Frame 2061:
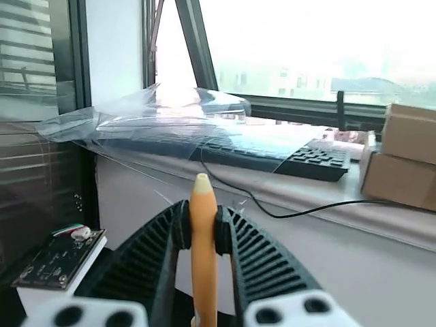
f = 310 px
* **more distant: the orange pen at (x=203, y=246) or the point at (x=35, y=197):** the point at (x=35, y=197)
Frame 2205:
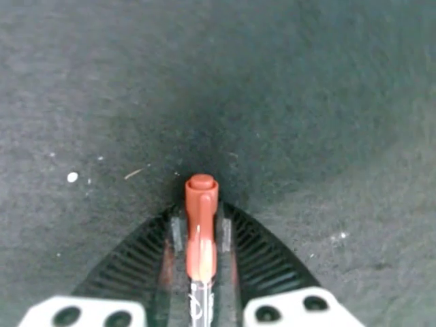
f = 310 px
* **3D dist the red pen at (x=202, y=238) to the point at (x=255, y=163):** 3.7 centimetres
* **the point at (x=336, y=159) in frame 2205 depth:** 13.3 centimetres
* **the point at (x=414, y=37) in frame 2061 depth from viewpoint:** 57.4 centimetres
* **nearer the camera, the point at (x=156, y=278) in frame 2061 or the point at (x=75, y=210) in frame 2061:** the point at (x=156, y=278) in frame 2061
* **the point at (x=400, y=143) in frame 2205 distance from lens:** 13.6 centimetres
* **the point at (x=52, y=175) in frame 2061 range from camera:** 67.4 centimetres
